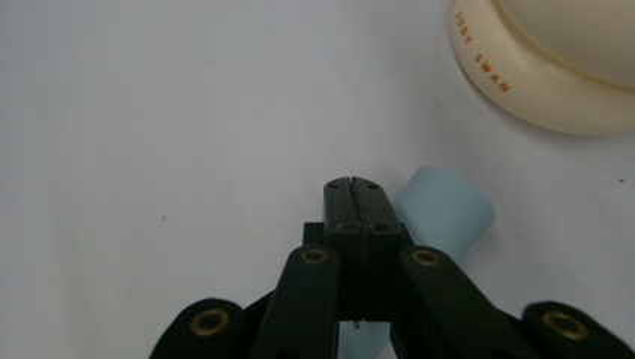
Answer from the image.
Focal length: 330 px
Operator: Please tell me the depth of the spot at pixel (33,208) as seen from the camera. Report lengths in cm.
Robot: 13.5 centimeters
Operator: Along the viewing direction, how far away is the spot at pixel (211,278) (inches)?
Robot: 5.0 inches
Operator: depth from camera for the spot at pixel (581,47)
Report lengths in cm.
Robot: 9.3 centimeters
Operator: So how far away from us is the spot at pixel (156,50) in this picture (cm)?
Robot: 15.3 centimeters
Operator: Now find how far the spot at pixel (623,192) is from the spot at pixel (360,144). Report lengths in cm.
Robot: 10.7 centimeters
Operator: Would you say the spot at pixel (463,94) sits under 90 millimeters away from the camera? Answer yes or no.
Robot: no
